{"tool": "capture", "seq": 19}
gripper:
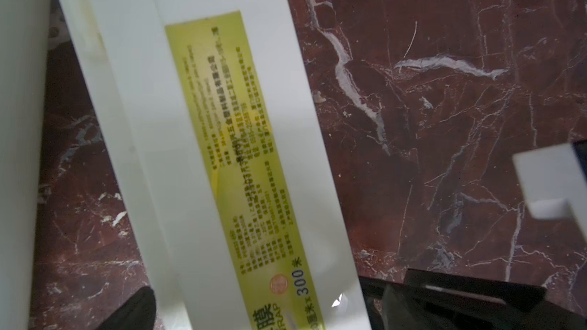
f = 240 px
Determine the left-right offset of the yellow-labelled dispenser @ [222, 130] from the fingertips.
1.8 centimetres left
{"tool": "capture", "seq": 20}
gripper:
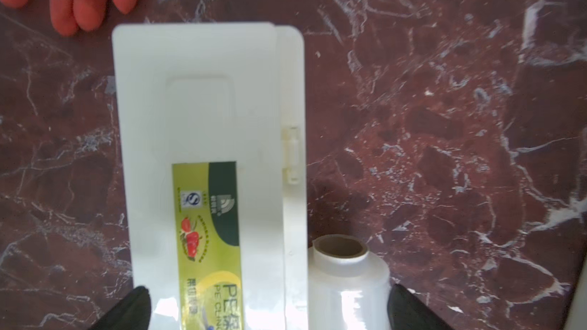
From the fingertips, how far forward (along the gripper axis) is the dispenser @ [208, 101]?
about 4.6 centimetres
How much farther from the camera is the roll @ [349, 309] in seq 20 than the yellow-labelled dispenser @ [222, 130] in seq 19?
6.1 centimetres
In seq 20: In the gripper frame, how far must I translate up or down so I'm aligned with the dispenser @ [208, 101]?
6.0 centimetres up
